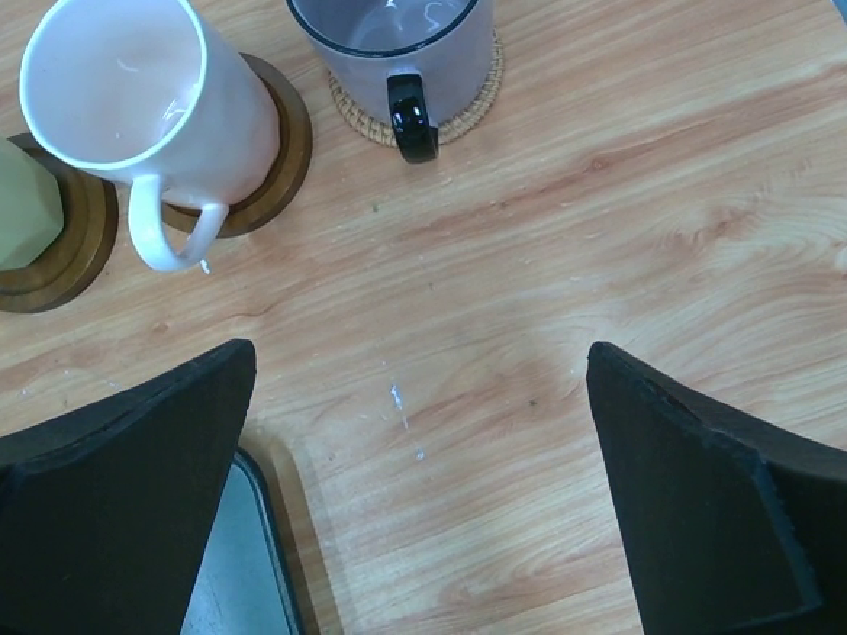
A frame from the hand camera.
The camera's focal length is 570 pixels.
What lateral offset separates the dark coaster at (x=35, y=287) from the gripper's fingertips?
Answer: left: 23.2 cm
Side of the yellow cup with respect to the end effector: left or right?
Answer: left
How far does the TCP still need to travel forward to reach the level of the dark coaster at (x=35, y=287)?
Answer: 12.8 cm
How much reach is still needed along the approach axis to get level with the yellow cup?
Answer: 13.8 cm
